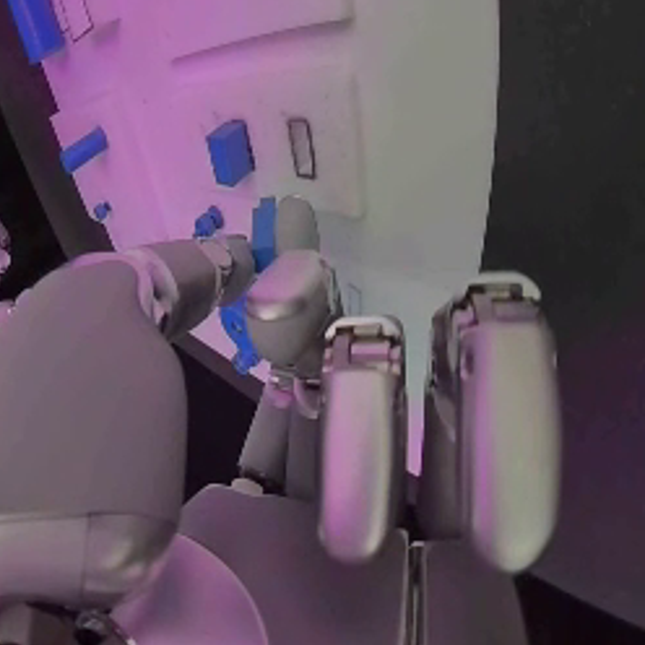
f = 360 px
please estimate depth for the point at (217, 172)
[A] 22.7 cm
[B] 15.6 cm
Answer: B
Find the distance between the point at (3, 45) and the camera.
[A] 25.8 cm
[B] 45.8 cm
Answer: A
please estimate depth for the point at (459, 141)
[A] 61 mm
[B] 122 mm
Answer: B
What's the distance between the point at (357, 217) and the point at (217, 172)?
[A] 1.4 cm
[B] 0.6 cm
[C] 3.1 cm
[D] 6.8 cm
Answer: D
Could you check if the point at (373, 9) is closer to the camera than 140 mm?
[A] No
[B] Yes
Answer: B
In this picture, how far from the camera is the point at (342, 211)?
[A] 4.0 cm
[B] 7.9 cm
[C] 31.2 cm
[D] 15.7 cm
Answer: D
